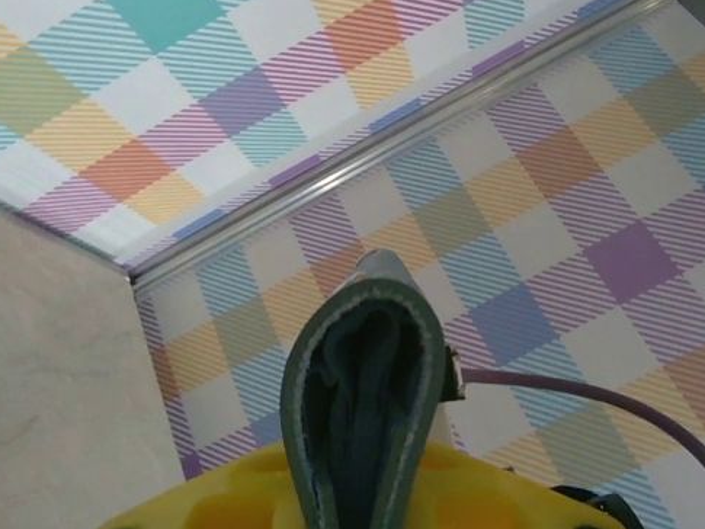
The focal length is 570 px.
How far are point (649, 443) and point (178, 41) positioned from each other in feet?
2.354

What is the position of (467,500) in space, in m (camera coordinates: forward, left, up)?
(0.071, -0.014, -0.029)

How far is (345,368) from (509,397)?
0.732 m

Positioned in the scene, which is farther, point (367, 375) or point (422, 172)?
point (422, 172)

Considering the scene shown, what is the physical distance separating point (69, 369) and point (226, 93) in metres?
0.369

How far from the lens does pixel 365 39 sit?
2.341 ft

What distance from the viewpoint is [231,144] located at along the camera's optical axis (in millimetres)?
779

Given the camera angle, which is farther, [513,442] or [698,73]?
[698,73]

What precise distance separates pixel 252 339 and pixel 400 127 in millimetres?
399

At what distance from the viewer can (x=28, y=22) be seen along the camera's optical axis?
0.516 metres

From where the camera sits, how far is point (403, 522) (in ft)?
0.209

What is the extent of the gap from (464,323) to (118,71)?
0.533 m

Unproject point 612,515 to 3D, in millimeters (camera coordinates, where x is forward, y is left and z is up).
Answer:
(255, -116, -111)

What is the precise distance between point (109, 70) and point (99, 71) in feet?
0.035

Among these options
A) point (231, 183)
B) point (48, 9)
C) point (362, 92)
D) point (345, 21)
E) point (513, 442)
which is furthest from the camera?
point (231, 183)

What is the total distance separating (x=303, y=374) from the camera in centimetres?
6.1

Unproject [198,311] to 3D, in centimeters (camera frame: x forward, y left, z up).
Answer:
(91.0, 24.6, -7.5)

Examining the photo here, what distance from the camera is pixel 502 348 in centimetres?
77.0

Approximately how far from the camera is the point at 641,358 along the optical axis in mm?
720

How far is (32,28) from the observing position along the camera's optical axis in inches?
20.52

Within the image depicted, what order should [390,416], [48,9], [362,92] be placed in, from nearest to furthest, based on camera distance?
[390,416], [48,9], [362,92]

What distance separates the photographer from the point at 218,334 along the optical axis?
2.914ft

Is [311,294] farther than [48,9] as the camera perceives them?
Yes
